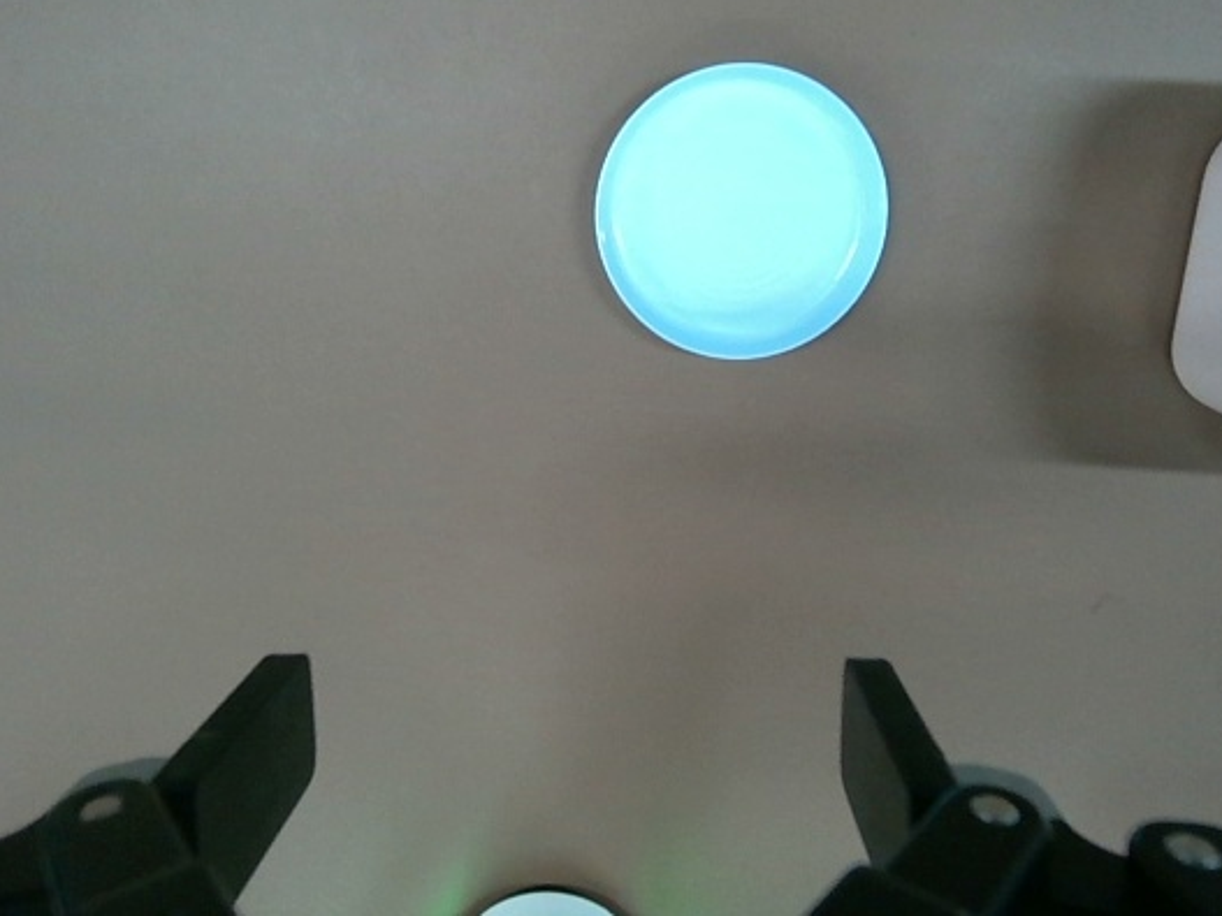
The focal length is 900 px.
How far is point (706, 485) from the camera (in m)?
0.624
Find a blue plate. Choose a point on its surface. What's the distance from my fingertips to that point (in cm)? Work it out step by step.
Where the fingertips would meet: at (577, 709), depth ~ 16.4 cm
Blue plate: at (743, 198), depth ~ 58.0 cm
Ahead = object depth - fingertip depth = 58.0 - 16.4 = 41.6 cm
Right of the fingertips ~ 8.1 cm
Down from the fingertips ~ -17.3 cm
Straight-line distance = sqrt(ahead**2 + right**2 + down**2) = sqrt(41.6**2 + 8.1**2 + (-17.3)**2) = 45.8 cm
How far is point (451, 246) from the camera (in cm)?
59.0
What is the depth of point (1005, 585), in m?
0.640
